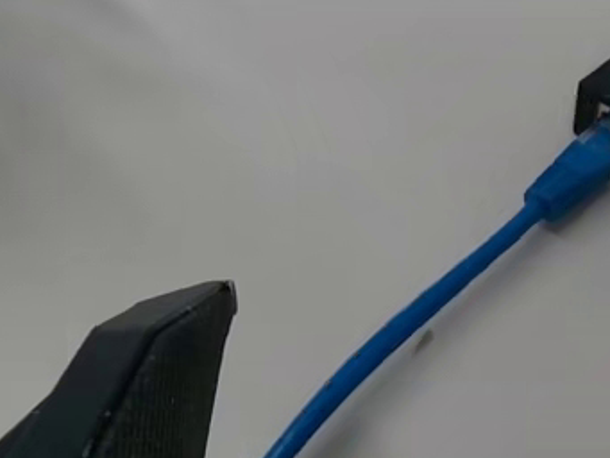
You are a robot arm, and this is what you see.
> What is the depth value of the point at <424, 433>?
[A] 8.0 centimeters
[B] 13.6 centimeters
[B]
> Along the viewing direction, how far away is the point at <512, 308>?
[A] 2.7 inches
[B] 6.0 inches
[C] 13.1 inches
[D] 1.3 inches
[B]
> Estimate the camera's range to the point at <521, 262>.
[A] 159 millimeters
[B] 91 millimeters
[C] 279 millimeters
[A]
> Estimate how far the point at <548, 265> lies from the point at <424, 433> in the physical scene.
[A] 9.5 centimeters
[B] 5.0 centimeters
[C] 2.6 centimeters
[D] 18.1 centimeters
[B]
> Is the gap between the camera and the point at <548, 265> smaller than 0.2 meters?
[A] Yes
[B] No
[A]
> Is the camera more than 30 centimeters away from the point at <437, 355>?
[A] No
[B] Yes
[A]
